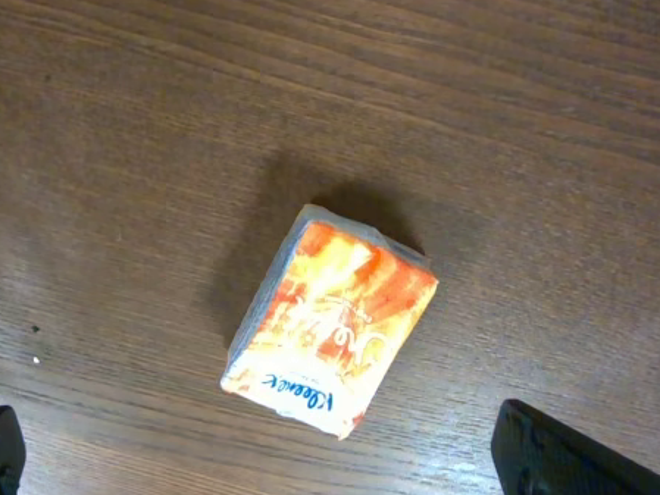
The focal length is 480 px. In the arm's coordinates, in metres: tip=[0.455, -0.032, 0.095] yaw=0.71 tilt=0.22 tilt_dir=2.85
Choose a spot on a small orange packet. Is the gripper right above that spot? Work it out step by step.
Small orange packet: at (343, 297)
Where the gripper would land: (284, 299)
Offset right in the picture ~ 0.020 m
Offset up in the picture ~ 0.001 m
Picture right, in the arm's axes = (cos(yaw), sin(yaw)) = (cos(0.71), sin(0.71)) = (0.758, 0.652)
Picture up, in the arm's axes = (-sin(yaw), cos(yaw)) = (-0.652, 0.758)
Move = offset right * picture right + offset up * picture up = 0.020 * (0.758, 0.652) + 0.001 * (-0.652, 0.758) = (0.015, 0.014) m
Target = tip + move = (0.455, -0.032) + (0.015, 0.014) = (0.470, -0.018) m
Distance to move = sqrt(0.015**2 + 0.014**2) = 0.021 m
Lined up (within 0.02 m)? 0.021 >= 0.02, so no
